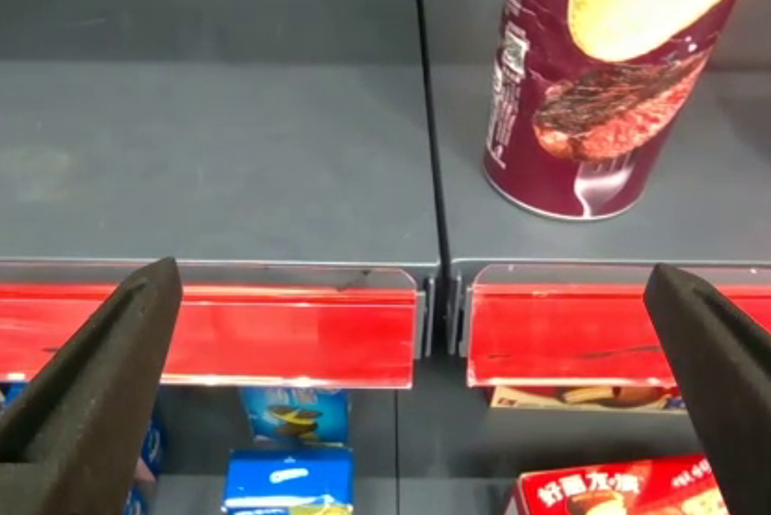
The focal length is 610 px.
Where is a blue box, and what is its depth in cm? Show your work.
Pixel: (288, 486)
Endpoints: (223, 503), (352, 503)
Apparent size = 352 − 223 = 129 px
Actual size ≈ 9.4 cm
Distance = focal length × actual size ÷ apparent size = 610 × 9.4 ÷ 129 = 44.4 cm
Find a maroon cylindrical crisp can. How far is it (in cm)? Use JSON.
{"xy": [610, 26], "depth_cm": 17.5}
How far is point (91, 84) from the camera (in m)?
0.291
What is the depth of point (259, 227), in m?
0.231
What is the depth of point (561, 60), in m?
0.188
